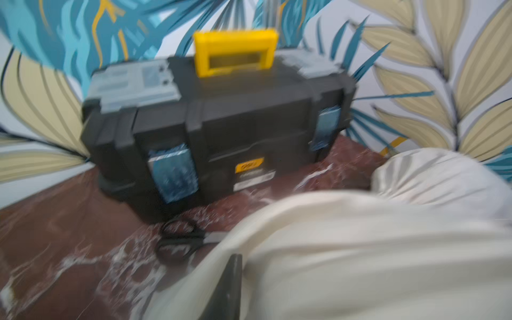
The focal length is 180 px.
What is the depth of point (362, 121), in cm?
51.3
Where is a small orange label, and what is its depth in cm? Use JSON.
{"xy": [246, 166], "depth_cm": 30.3}
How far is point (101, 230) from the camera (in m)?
0.281
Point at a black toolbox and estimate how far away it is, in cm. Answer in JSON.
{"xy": [203, 138], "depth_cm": 23.0}
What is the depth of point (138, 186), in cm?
22.3
